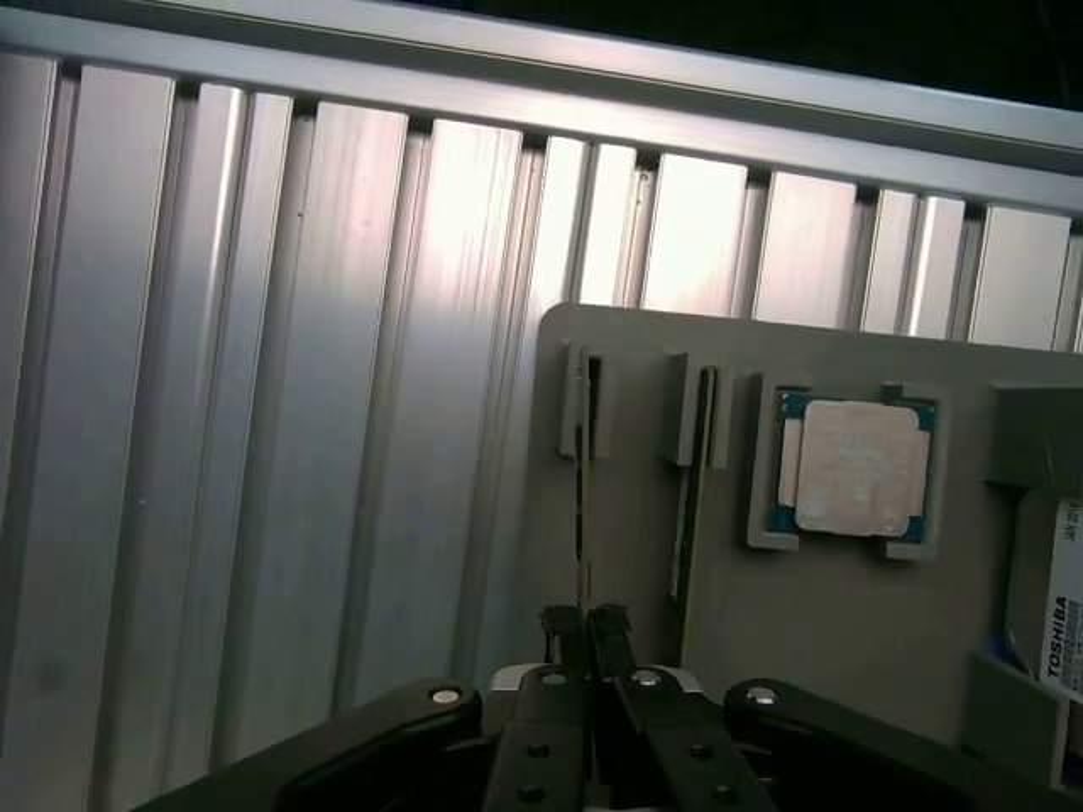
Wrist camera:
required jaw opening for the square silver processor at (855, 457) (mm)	48
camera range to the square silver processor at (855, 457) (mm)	216
